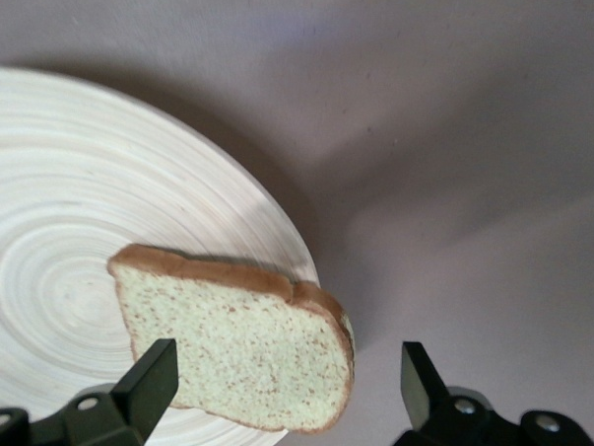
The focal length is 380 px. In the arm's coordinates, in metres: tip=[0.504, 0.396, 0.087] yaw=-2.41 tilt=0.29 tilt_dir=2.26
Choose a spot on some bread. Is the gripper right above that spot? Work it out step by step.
Bread: at (266, 349)
Going straight down, the gripper lands at: (296, 304)
Offset right in the picture ≈ -0.018 m
Offset up in the picture ≈ -0.034 m
Picture right, in the arm's axes = (cos(yaw), sin(yaw)) = (cos(-2.41), sin(-2.41)) = (-0.744, -0.668)
Picture up, in the arm's axes = (-sin(yaw), cos(yaw)) = (0.668, -0.744)
Move = offset right × picture right + offset up × picture up = -0.018 × (-0.744, -0.668) + (-0.034) × (0.668, -0.744) = (-0.009, 0.037) m
New position = tip + move = (0.504, 0.396) + (-0.009, 0.037) = (0.495, 0.433) m
Distance to move = √((-0.009)² + 0.037²) = 0.038 m
Lined up (within 0.02 m)? 0.038 ≥ 0.02, so no
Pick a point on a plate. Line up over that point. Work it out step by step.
Plate: at (103, 174)
Going straight down, the gripper lands at: (296, 304)
Offset right in the picture ≈ -0.101 m
Offset up in the picture ≈ 0.060 m
Picture right, in the arm's axes = (cos(yaw), sin(yaw)) = (cos(-2.41), sin(-2.41)) = (-0.744, -0.668)
Picture up, in the arm's axes = (-sin(yaw), cos(yaw)) = (0.668, -0.744)
Move = offset right × picture right + offset up × picture up = -0.101 × (-0.744, -0.668) + 0.060 × (0.668, -0.744) = (0.115, 0.023) m
New position = tip + move = (0.504, 0.396) + (0.115, 0.023) = (0.619, 0.419) m
Distance to move = √(0.115² + 0.023²) = 0.117 m
Already lined up (within 0.02 m)? 0.117 ≥ 0.02, so no
